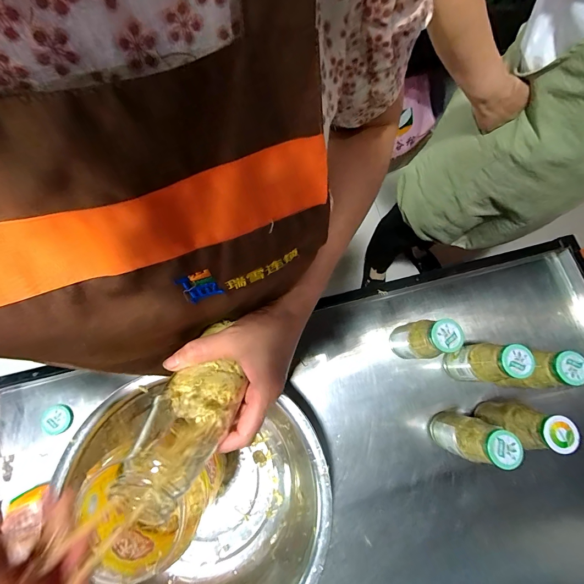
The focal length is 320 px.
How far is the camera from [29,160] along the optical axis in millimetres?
124

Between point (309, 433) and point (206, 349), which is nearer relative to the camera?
point (206, 349)

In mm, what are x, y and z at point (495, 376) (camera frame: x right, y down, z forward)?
(322, 135, 508)

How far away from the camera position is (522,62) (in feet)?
1.703

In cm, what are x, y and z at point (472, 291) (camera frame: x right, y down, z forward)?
(38.5, -0.1, 68.4)

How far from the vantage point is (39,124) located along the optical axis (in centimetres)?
11.8

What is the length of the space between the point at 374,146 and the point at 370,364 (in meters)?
0.435

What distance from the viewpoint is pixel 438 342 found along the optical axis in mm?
477

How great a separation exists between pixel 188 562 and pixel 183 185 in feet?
2.040

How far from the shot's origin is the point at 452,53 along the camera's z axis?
0.477m

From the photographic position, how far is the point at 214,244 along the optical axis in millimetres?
178

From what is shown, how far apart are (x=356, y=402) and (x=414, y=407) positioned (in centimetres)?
11.5

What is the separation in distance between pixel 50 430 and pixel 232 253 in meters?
0.608

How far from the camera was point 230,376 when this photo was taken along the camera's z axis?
271 millimetres

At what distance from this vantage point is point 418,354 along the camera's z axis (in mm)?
536

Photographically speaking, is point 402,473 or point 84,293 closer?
point 84,293

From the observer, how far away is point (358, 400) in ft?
1.991

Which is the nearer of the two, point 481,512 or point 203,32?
point 203,32

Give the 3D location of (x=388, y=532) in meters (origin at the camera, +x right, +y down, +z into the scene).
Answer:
(0.166, 0.414, 0.553)

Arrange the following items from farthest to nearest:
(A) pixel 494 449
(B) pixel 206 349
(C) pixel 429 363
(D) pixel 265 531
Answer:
(C) pixel 429 363 > (D) pixel 265 531 > (A) pixel 494 449 > (B) pixel 206 349

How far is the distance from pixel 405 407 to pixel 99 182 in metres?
0.622

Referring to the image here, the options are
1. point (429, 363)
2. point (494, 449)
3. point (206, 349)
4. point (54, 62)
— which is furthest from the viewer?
point (429, 363)

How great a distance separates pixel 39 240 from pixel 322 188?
0.465 feet
